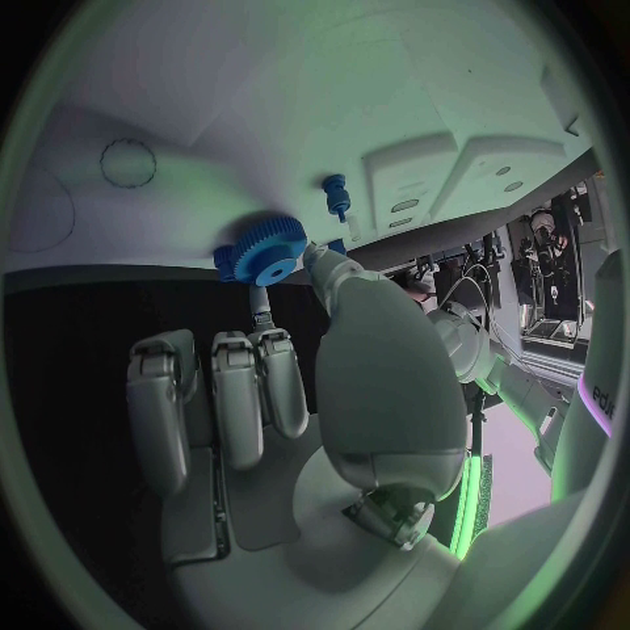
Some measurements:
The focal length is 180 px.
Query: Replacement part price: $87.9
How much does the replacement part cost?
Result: $87.9
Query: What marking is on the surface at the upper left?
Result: A thin, dark circular outline
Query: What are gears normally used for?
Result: Transmitting rotation between machine parts
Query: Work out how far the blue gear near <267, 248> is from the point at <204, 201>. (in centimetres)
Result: 4.9 centimeters
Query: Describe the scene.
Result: A pale robotic hand with jointed fingers is at a light-coloured work surface, holding or touching a blue toothed part. Another small blue part sits nearby on the surface. Robot equipment, cables and a green glowing strip can be seen in the background on the right.
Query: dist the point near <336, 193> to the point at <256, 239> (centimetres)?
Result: 5.5 centimeters
